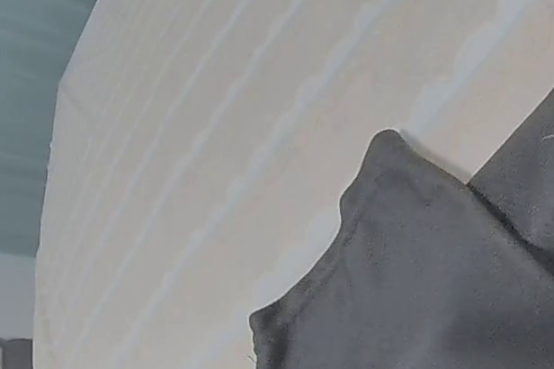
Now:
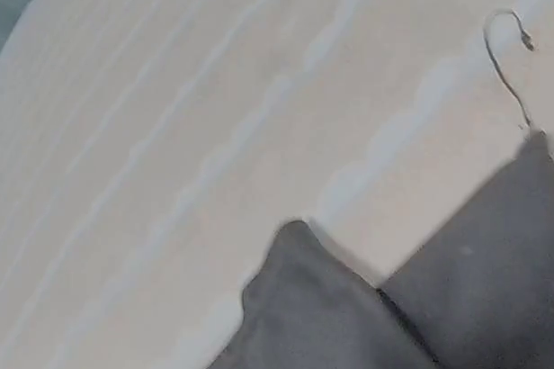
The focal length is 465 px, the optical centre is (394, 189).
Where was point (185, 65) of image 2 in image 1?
[275, 5]
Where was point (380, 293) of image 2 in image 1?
[470, 188]
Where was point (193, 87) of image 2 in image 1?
[285, 24]
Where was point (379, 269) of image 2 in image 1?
[468, 168]
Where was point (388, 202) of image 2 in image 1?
[476, 107]
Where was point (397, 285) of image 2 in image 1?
[486, 178]
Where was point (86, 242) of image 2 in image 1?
[190, 177]
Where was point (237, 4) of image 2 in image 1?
out of view
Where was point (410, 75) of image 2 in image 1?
out of view
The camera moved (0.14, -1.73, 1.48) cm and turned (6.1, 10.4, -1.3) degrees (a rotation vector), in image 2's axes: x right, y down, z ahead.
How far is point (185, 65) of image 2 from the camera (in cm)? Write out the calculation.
In image 1: (275, 5)
Lens distortion: too large to triangulate
Depth by eye ≈ 29.9 cm
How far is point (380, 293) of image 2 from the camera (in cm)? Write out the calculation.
In image 1: (470, 188)
Lens distortion: small
Without the rotation = (470, 188) rotated by (-6.1, -10.4, 1.3) degrees = (384, 238)
Shift in y = 238 − 293 = -55 px
Pixels from centre = 238 − 189 = 49 px
Depth = (focal length × move down − pixels from centre × move ahead) ÷ shift = (465 × (-1.73) − 49 × 1.48) ÷ (-55) = (-804.45 − 72.52) ÷ (-55) = -876.97 ÷ (-55) = 15.9 cm
